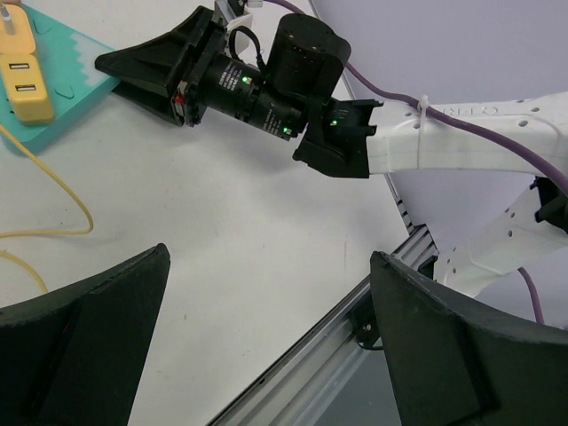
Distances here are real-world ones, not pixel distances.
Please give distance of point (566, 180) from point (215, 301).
About 0.365 m, straight-line.
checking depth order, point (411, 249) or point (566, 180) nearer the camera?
The nearer one is point (566, 180).
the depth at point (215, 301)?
I'd say 0.411 m.
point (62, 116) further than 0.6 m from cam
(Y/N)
N
